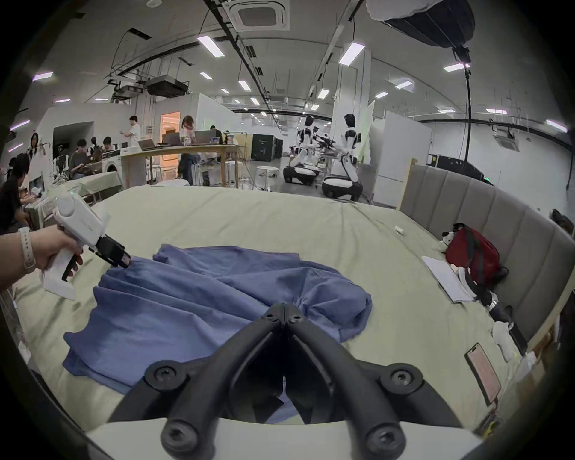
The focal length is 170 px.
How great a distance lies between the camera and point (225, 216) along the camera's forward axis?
23.79 inches

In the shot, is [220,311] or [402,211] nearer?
[220,311]

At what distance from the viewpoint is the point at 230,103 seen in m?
6.302

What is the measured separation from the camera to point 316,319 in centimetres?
22.7

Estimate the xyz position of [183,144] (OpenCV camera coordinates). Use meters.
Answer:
(-1.421, -1.176, 1.863)

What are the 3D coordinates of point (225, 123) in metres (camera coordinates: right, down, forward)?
(-2.867, -4.916, 6.542)

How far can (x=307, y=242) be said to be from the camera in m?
0.504

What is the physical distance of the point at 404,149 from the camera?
7.597ft

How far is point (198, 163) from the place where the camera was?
8.047 feet

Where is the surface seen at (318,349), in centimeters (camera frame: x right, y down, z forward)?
(1.4, 5.4, 6.5)

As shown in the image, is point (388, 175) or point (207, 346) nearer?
point (207, 346)

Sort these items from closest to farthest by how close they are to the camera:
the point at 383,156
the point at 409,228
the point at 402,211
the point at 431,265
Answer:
the point at 431,265 < the point at 409,228 < the point at 402,211 < the point at 383,156

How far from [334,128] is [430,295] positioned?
581.6 cm

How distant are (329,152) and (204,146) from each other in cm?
257.9

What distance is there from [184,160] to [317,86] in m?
6.484

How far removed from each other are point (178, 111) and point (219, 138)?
5860 millimetres

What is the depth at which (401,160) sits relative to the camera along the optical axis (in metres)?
2.411

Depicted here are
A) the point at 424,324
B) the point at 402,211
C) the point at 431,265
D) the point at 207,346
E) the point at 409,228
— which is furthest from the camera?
the point at 402,211

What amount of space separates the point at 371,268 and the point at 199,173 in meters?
2.932

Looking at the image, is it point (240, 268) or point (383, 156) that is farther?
point (383, 156)

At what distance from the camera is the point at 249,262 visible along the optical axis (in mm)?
368

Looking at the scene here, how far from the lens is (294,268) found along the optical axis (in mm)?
342

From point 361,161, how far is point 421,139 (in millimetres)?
1295
